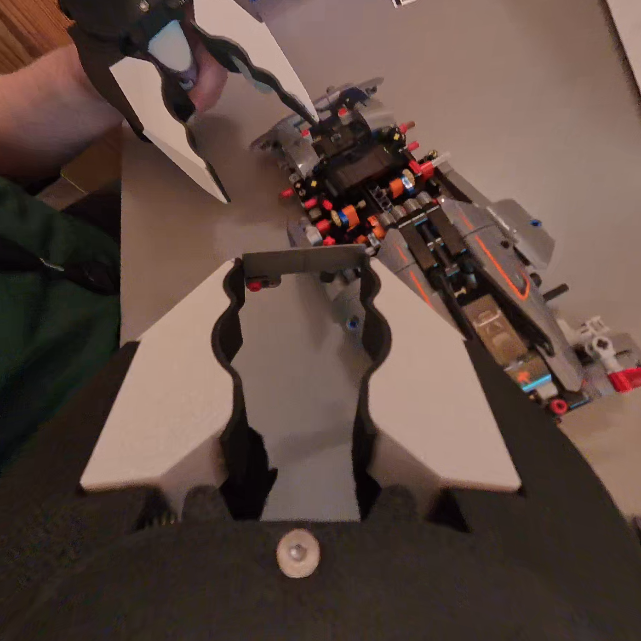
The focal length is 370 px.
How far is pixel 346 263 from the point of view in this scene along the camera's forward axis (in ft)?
0.48

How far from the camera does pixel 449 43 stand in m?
0.31

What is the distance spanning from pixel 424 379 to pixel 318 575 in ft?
0.15

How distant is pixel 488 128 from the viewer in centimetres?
27.7

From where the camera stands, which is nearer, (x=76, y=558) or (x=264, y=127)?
(x=76, y=558)

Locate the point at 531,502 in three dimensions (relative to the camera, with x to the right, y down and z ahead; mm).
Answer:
(33, 29, 63)

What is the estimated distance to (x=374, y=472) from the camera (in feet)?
0.26

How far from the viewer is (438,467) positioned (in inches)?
2.64

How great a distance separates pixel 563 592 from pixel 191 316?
0.09 m

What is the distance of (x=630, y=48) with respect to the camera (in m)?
0.27

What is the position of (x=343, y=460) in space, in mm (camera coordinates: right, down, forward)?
(13, 83, 229)

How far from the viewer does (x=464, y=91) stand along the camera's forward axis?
0.29 m

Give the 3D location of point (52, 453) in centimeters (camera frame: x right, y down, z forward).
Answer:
(-4.8, 2.3, 6.5)

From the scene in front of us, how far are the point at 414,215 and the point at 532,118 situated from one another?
0.513 ft

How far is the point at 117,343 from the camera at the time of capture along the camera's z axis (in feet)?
0.96

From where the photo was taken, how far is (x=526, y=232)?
0.20 m

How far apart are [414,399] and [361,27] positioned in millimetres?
400

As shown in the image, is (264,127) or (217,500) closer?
(217,500)

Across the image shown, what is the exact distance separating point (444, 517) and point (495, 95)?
323mm

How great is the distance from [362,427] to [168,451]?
4.2 centimetres
